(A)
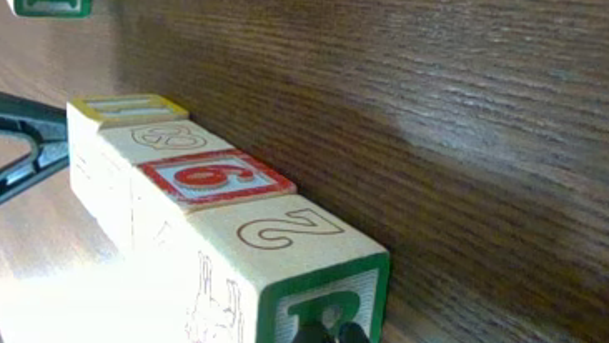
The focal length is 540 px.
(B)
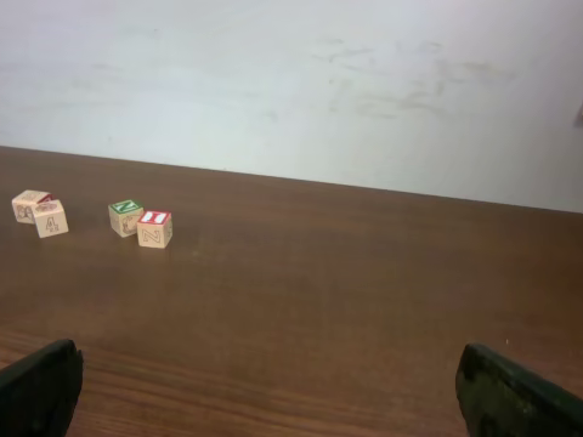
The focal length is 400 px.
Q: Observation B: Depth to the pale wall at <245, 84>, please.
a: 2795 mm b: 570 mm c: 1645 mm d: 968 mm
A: b
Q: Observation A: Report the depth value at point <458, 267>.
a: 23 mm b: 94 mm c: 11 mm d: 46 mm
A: b
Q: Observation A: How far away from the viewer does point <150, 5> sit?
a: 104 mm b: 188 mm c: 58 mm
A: b
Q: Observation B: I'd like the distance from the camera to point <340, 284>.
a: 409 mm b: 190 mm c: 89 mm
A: a
